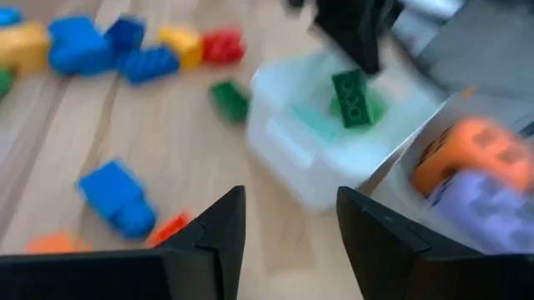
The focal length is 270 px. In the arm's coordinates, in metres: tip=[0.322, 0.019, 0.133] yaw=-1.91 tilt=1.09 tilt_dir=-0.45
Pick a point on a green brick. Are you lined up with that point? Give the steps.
Green brick: at (355, 98)
Going straight down, the gripper lands at: (246, 289)
Gap right in the picture: about 0.099 m
Gap up in the picture: about 0.181 m
Picture right, in the arm's axes = (cos(yaw), sin(yaw)) = (cos(-1.91), sin(-1.91)) = (-0.333, -0.943)
Picture up, in the arm's axes = (-sin(yaw), cos(yaw)) = (0.943, -0.333)
Move = gap right * picture right + gap up * picture up = 0.099 * (-0.333, -0.943) + 0.181 * (0.943, -0.333) = (0.138, -0.154) m
Goal = tip + move = (0.322, 0.019) + (0.138, -0.154) = (0.460, -0.135) m
Distance to move = sqrt(0.138^2 + (-0.154)^2) = 0.207 m
Lined up (within 0.02 m)? 0.207 >= 0.02, so no
